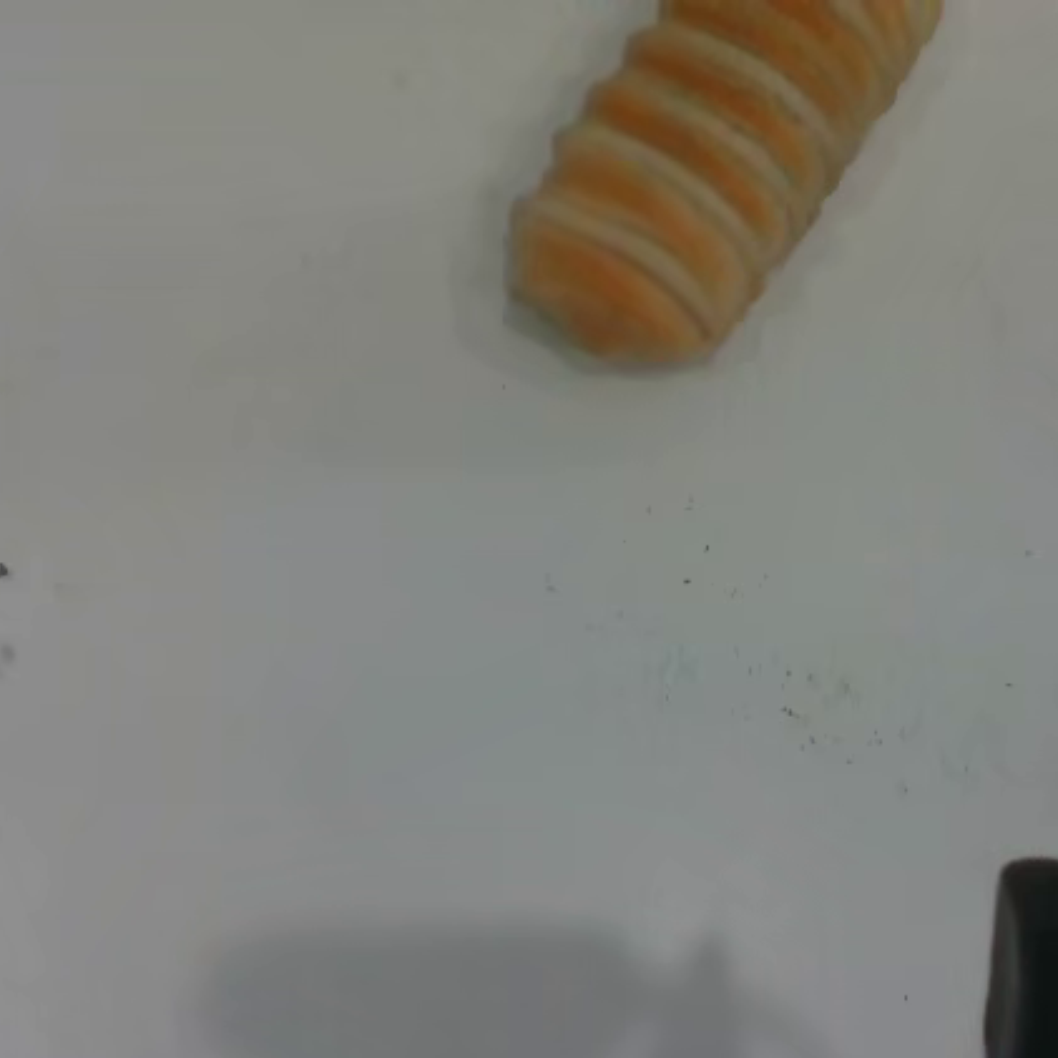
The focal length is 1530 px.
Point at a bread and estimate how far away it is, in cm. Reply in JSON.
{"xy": [694, 164], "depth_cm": 37.5}
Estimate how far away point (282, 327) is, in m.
0.39
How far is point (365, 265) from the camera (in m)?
0.40
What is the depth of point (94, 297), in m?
0.39
